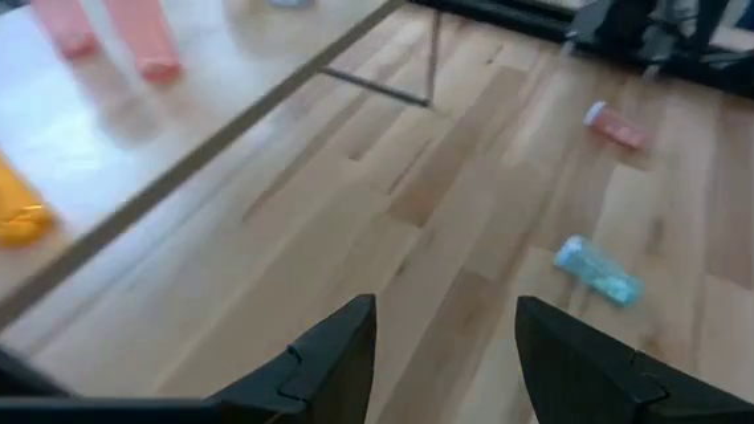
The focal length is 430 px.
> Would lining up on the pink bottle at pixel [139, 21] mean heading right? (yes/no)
No
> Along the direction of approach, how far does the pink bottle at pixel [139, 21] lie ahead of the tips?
Approximately 14.9 cm
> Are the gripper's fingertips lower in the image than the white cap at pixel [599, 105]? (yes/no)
Yes
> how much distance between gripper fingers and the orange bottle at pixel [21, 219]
Approximately 17.9 cm
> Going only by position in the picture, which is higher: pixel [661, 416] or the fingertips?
The fingertips
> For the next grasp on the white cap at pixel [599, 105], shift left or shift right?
Right
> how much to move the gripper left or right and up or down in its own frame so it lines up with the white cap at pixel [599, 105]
18.1 cm to the right; 3.8 cm up
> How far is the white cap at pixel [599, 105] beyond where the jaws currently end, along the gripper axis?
Approximately 37.2 cm
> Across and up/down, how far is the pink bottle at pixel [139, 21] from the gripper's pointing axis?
15.3 cm to the left; 8.8 cm up
